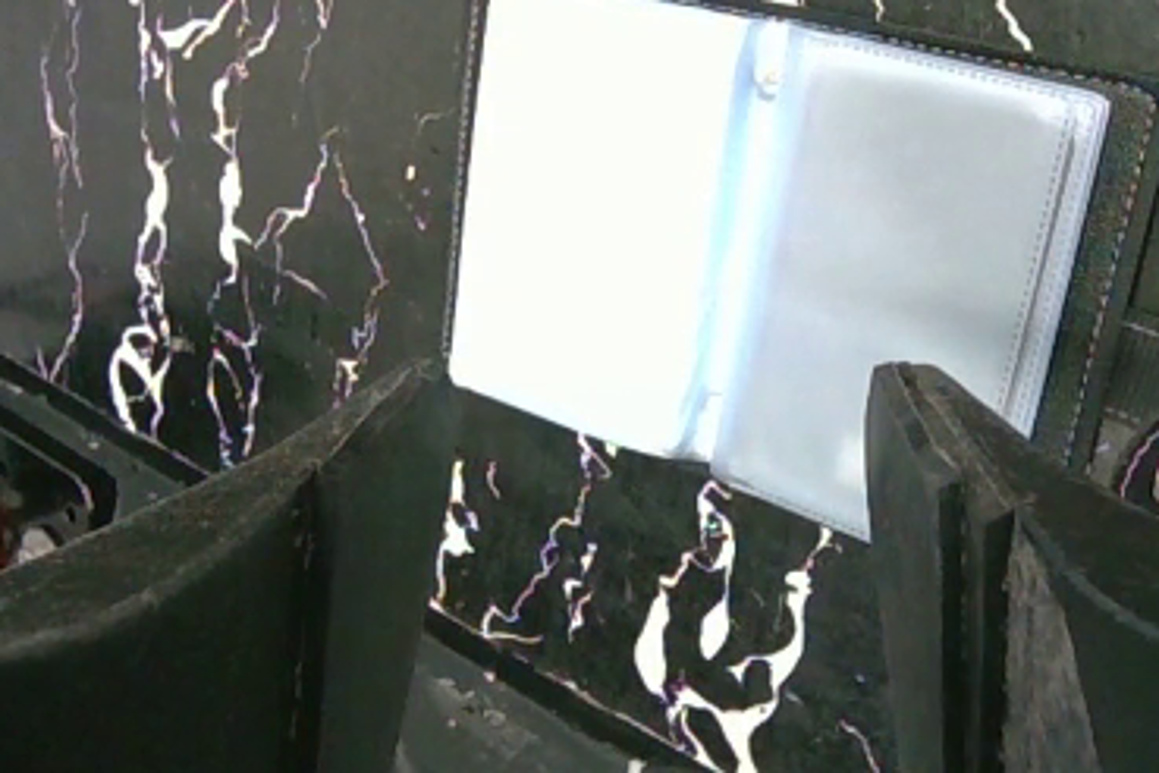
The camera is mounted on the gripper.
Hey, how wide's the card holder at 733,202?
[A] 0.21 m [B] 0.14 m [C] 0.10 m
C
